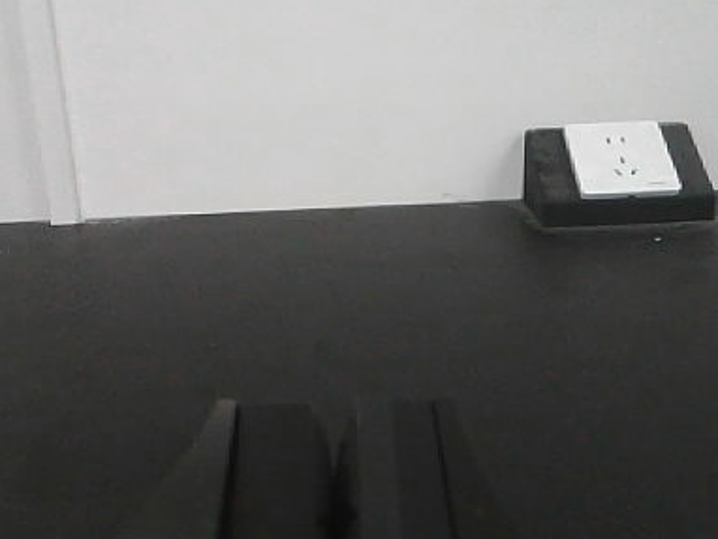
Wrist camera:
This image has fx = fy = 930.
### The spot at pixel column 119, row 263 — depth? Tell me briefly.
The depth is 73.9 centimeters.

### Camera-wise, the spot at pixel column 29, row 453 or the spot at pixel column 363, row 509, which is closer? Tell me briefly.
the spot at pixel column 363, row 509

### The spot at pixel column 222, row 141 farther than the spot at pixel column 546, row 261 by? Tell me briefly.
My estimate is 12.0 centimeters.

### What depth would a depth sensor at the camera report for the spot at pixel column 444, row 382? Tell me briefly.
Somewhere near 53.9 centimeters.

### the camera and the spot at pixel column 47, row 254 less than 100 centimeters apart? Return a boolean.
true

